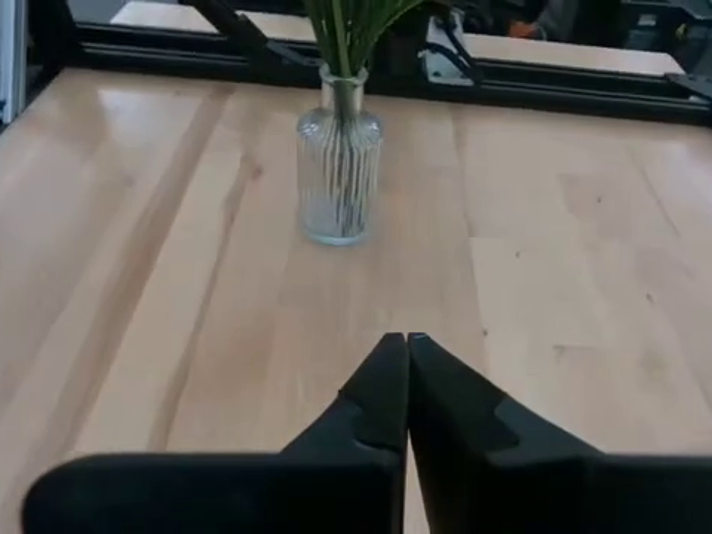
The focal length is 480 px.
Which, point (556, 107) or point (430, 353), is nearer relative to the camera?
point (430, 353)

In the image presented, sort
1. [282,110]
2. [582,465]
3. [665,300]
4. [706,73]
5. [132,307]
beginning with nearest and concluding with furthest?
1. [582,465]
2. [132,307]
3. [665,300]
4. [282,110]
5. [706,73]

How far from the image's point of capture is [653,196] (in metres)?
0.43

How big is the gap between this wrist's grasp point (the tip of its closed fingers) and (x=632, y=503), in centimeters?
7.5

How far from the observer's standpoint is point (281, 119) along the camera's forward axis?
1.544ft

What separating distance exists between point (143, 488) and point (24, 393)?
0.30m

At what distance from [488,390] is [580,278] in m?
0.32

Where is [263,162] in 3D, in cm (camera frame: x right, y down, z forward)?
(-8.2, -9.2, 42.5)

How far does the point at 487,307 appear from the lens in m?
0.33

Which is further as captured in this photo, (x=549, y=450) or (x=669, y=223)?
(x=669, y=223)

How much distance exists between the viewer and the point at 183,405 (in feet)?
0.90

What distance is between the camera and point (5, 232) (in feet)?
1.15

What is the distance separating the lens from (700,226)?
0.41 meters

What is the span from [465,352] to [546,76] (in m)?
0.39

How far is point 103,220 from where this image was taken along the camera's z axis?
36.5 cm

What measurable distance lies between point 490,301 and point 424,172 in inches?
5.83

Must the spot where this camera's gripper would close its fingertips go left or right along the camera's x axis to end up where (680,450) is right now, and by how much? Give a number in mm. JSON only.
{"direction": "right", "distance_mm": 177}

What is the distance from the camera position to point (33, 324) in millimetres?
302

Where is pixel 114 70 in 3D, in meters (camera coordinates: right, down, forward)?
(-0.256, -0.209, 0.508)

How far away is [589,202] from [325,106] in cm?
25.9

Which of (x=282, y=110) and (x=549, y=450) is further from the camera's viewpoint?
(x=282, y=110)

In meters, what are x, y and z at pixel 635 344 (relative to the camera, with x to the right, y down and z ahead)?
(0.190, 0.053, 0.321)

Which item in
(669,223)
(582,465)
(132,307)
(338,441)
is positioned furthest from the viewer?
(669,223)

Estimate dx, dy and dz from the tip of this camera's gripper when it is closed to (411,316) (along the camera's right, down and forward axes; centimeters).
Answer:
(2.6, 1.5, 21.7)

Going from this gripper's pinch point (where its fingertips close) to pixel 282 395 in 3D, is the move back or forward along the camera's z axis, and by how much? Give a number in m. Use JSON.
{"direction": "forward", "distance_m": 0.172}

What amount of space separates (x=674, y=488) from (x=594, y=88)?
23.43 inches

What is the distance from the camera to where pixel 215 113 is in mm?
470
